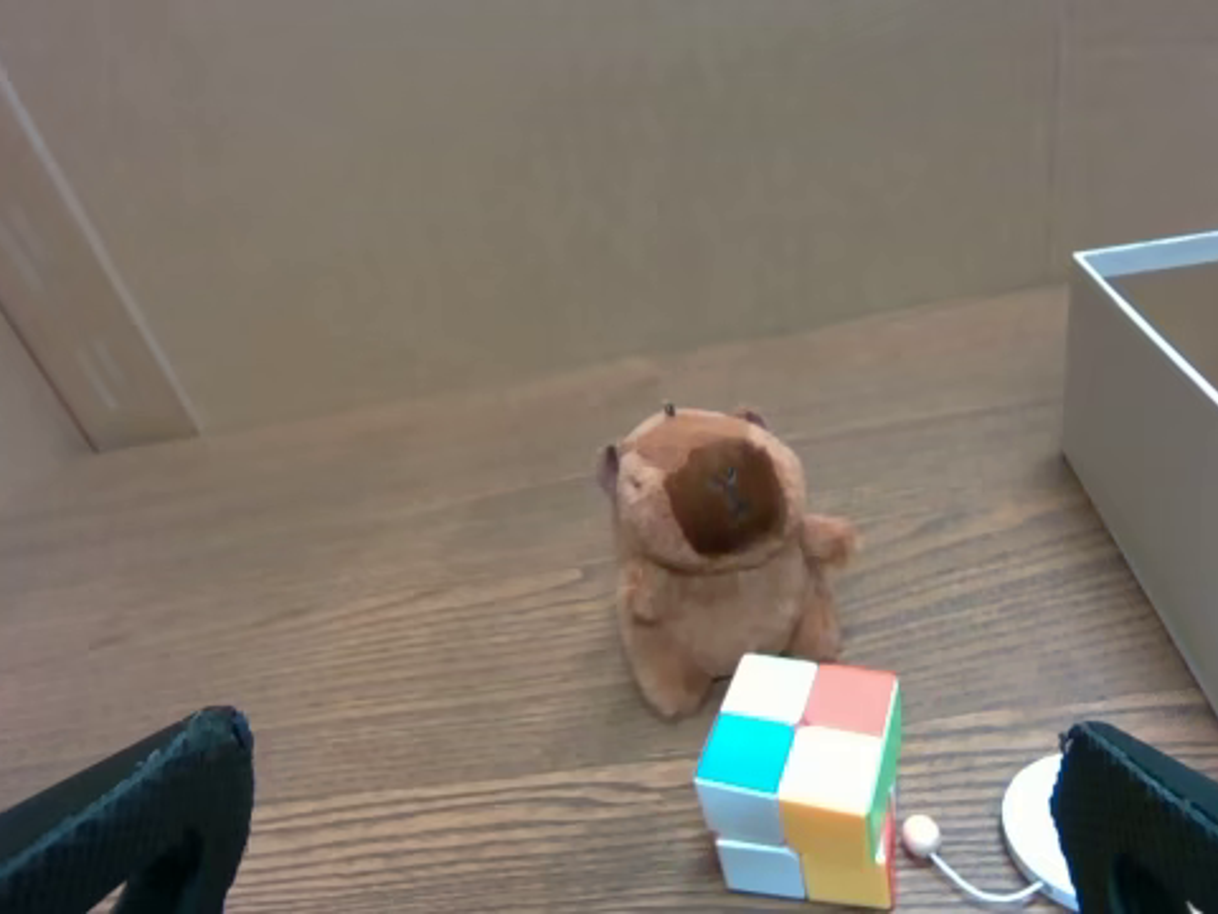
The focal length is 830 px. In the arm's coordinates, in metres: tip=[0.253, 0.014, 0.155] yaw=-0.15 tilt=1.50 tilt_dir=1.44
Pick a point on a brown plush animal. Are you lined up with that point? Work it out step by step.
Brown plush animal: pixel (726, 557)
Spot straight below the gripper: below the image
Error right in the image ≈ 0.005 m
Error up in the image ≈ 0.159 m
Image right, in the arm's axes = (cos(yaw), sin(yaw)) = (cos(-0.15), sin(-0.15)) = (0.989, -0.149)
Image up, in the arm's axes = (-sin(yaw), cos(yaw)) = (0.149, 0.989)
Move = error right · image right + error up · image up = 0.005 · (0.989, -0.149) + 0.159 · (0.149, 0.989) = (0.029, 0.157) m
New position = tip + move = (0.253, 0.014) + (0.029, 0.157) = (0.282, 0.171) m
Length of the move = √(0.029² + 0.157²) = 0.160 m
Lined up (within 0.02 m)? 0.160 ≥ 0.02, so no
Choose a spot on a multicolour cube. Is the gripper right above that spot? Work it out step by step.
Multicolour cube: pixel (800, 752)
Spot straight below the gripper: below the image
Error right in the image ≈ 0.018 m
Error up in the image ≈ 0.093 m
Image right, in the arm's axes = (cos(yaw), sin(yaw)) = (cos(-0.15), sin(-0.15)) = (0.989, -0.149)
Image up, in the arm's axes = (-sin(yaw), cos(yaw)) = (0.149, 0.989)
Move = error right · image right + error up · image up = 0.018 · (0.989, -0.149) + 0.093 · (0.149, 0.989) = (0.032, 0.089) m
New position = tip + move = (0.253, 0.014) + (0.032, 0.089) = (0.285, 0.103) m
Length of the move = √(0.032² + 0.089²) = 0.095 m
Lined up (within 0.02 m)? 0.095 ≥ 0.02, so no
